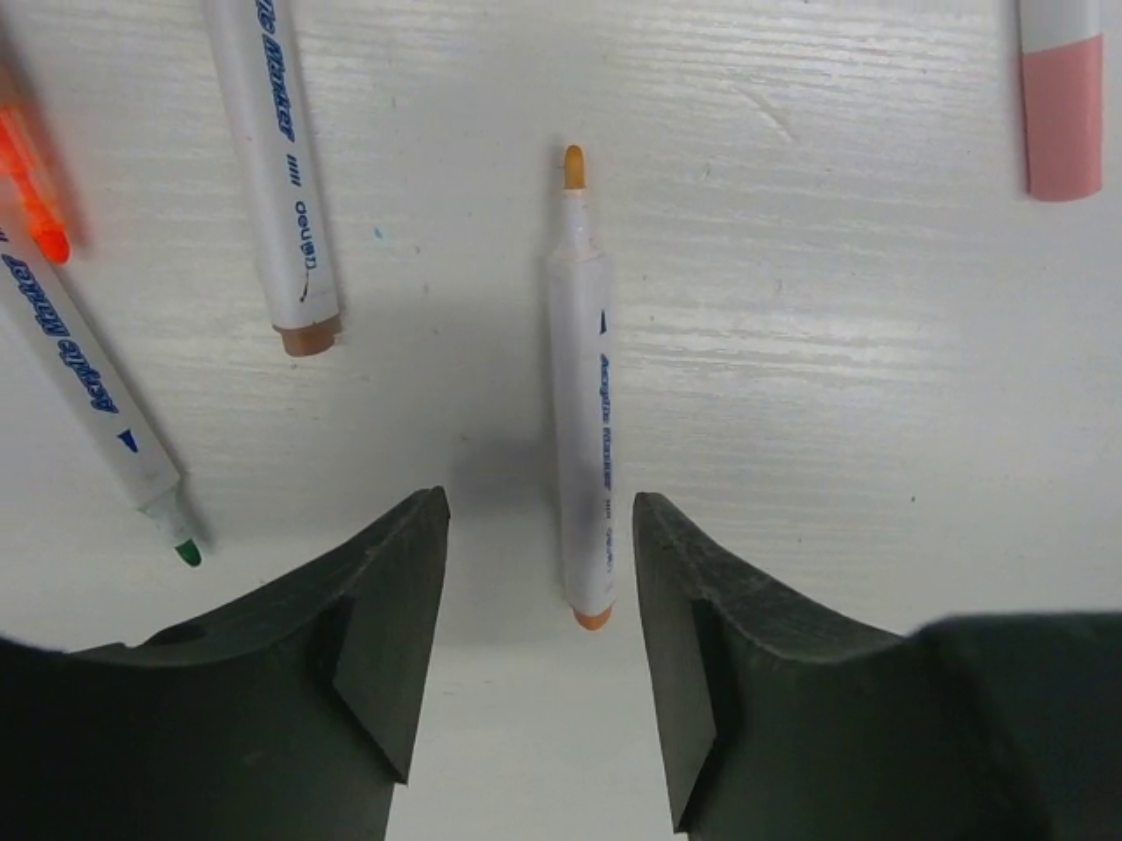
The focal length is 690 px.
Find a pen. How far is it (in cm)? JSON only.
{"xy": [582, 325], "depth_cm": 14.5}
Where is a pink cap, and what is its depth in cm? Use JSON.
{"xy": [1061, 74], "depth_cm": 13.1}
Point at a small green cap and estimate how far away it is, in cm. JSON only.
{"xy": [184, 551], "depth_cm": 15.3}
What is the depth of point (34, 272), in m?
0.127
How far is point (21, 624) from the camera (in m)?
0.163
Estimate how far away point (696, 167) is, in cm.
13.7
